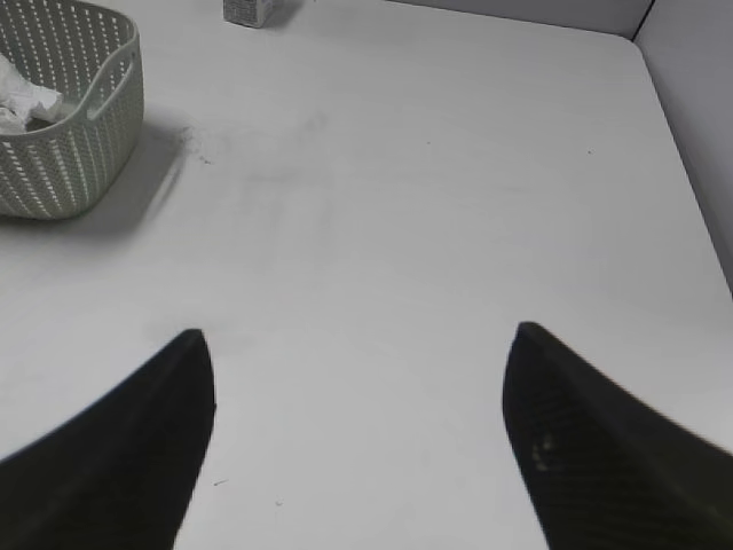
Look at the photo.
Input: How much lateral travel brings the tool tip in line with the long white tissue at (24, 100)? Reply in plain English.
Output: 26.0 centimeters left.
Input: What forward distance along the tool axis separates the fingertips from the long white tissue at (24, 100)? Reply in plain English.
Output: Looks like 36.4 centimeters.
